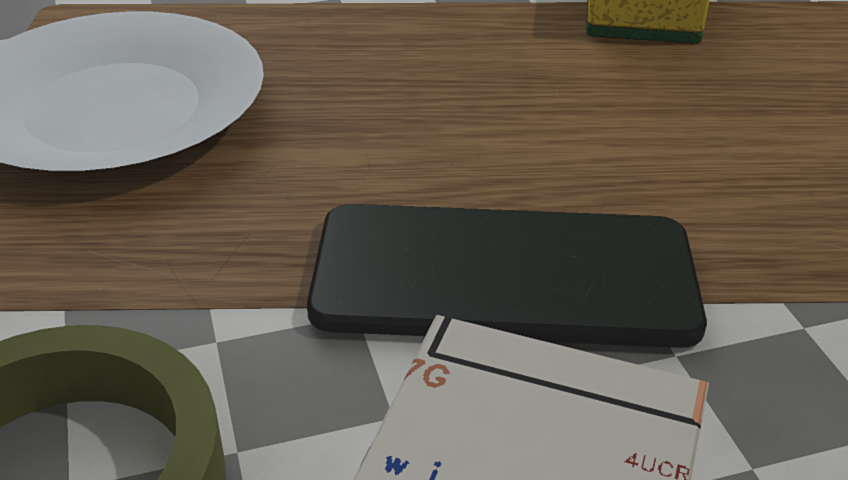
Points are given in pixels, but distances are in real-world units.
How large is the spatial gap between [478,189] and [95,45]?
0.218 m

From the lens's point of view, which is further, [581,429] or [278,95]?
[278,95]

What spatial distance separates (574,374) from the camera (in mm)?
226

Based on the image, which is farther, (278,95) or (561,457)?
(278,95)

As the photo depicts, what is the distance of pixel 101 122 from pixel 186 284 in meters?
0.122

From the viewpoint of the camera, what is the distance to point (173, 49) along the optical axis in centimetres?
51.1

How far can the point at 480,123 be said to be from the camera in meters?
0.476

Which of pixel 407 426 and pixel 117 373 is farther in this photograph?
pixel 117 373

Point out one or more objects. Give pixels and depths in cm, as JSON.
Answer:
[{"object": "plate", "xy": [120, 89], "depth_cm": 49.0}]

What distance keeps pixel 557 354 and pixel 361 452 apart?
11.4 cm

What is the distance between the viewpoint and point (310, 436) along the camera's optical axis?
1.082ft

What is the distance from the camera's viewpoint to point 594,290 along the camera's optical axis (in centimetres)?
37.3

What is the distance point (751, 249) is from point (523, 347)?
20.4 cm

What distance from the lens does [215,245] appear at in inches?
15.93

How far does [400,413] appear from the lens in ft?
0.712

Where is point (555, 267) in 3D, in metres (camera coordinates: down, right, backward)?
(0.010, 0.050, -0.383)

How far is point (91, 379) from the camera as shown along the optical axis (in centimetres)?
33.4

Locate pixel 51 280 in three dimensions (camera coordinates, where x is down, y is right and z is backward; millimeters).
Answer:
(15, -142, -388)
